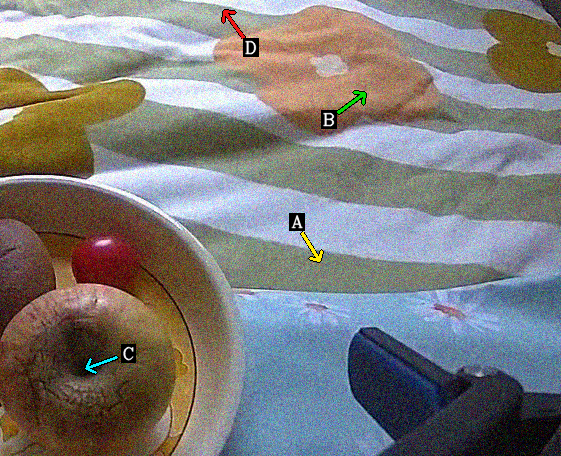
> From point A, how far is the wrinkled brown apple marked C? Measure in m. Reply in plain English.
Straight-line distance, point A to the wrinkled brown apple marked C: 0.38 m.
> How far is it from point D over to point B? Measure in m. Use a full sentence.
Going straight from point D to point B covers 0.24 m.
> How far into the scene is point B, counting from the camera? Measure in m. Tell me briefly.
The camera is separated from point B by 0.75 m.
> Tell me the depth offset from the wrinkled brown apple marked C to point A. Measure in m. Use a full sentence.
Behind the wrinkled brown apple marked C, at a greater camera distance, sits point A, by 0.36 m.
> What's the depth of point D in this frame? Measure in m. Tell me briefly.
Point D lies at roughly 0.83 m from the camera.
